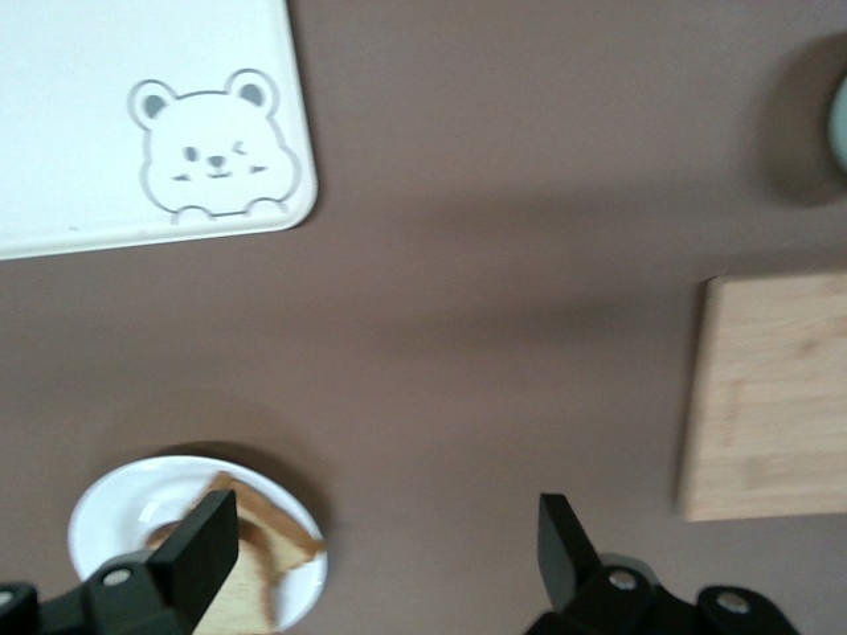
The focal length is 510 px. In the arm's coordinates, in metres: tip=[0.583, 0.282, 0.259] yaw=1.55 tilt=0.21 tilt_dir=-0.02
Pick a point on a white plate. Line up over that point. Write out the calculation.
White plate: at (148, 492)
Spot straight below the gripper: (409, 289)
Offset right in the picture ≈ -0.240 m
Offset up in the picture ≈ -0.185 m
Picture right, in the arm's axes = (cos(yaw), sin(yaw)) = (cos(1.55), sin(1.55)) = (0.021, 1.000)
Picture up, in the arm's axes = (-sin(yaw), cos(yaw)) = (-1.000, 0.021)
Move = offset right × picture right + offset up × picture up = -0.240 × (0.021, 1.000) + (-0.185) × (-1.000, 0.021) = (0.180, -0.244) m
Goal = tip + move = (0.583, 0.282) + (0.180, -0.244) = (0.763, 0.038) m
Distance to move = √(0.180² + (-0.244)²) = 0.303 m
Already lined up (within 0.02 m)? 0.303 ≥ 0.02, so no
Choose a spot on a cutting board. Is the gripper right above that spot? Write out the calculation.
Cutting board: at (765, 443)
Spot straight below the gripper: (409, 289)
Offset right in the picture ≈ 0.316 m
Offset up in the picture ≈ -0.143 m
Picture right, in the arm's axes = (cos(yaw), sin(yaw)) = (cos(1.55), sin(1.55)) = (0.021, 1.000)
Picture up, in the arm's axes = (-sin(yaw), cos(yaw)) = (-1.000, 0.021)
Move = offset right × picture right + offset up × picture up = 0.316 × (0.021, 1.000) + (-0.143) × (-1.000, 0.021) = (0.150, 0.313) m
Goal = tip + move = (0.583, 0.282) + (0.150, 0.313) = (0.733, 0.595) m
Distance to move = √(0.150² + 0.313²) = 0.347 m
Lined up (within 0.02 m)? 0.347 ≥ 0.02, so no
